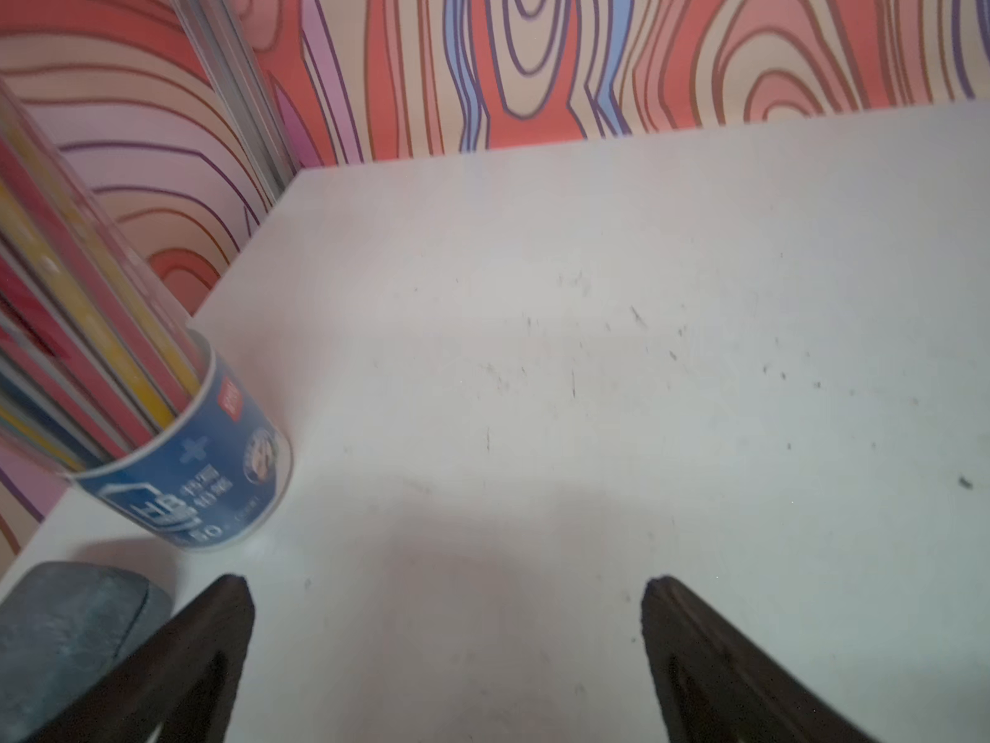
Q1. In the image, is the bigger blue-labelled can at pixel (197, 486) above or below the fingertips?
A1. above

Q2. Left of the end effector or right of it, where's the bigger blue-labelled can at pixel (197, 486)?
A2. left

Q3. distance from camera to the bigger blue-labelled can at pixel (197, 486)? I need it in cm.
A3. 16.1

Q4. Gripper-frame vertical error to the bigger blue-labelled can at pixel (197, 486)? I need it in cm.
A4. down: 2.4

